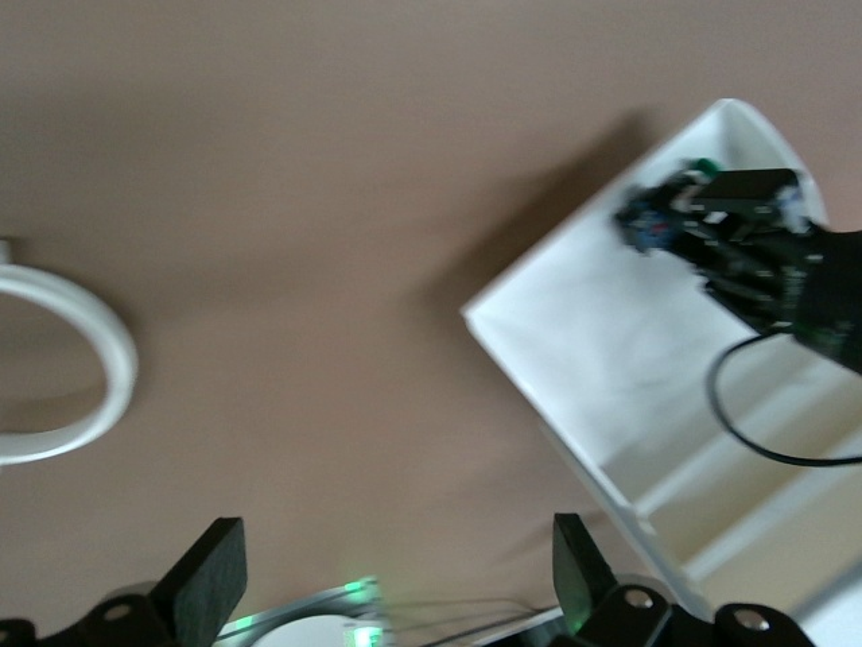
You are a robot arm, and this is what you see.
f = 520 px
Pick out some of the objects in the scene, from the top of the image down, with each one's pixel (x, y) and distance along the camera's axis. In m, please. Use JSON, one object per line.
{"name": "white plastic bin", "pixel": [613, 345], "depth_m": 0.524}
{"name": "white ring", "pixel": [115, 348], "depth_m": 0.387}

